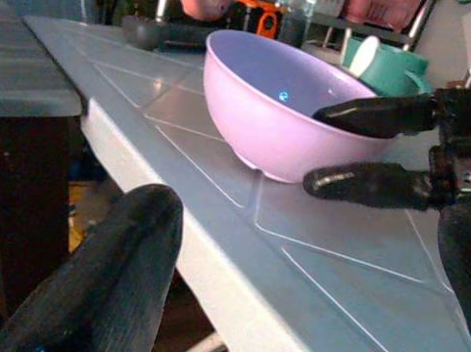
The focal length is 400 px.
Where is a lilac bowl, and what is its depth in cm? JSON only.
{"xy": [282, 143], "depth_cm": 22.9}
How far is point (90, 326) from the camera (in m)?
0.056
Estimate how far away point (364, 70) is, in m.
0.344
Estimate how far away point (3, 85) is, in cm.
30.8
